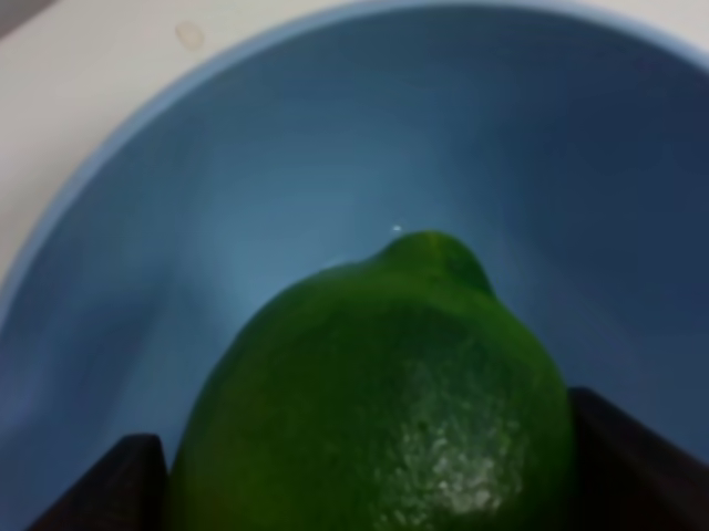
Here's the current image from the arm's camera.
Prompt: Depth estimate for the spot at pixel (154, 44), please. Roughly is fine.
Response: 25 centimetres or so.

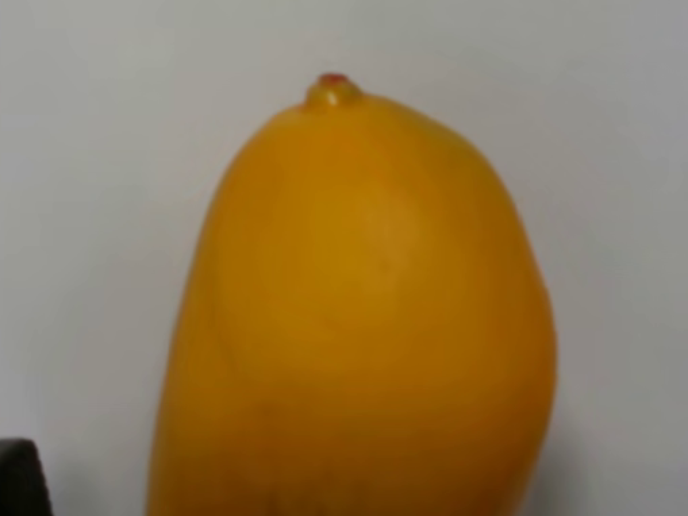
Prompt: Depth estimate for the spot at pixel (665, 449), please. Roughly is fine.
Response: 19 centimetres or so.

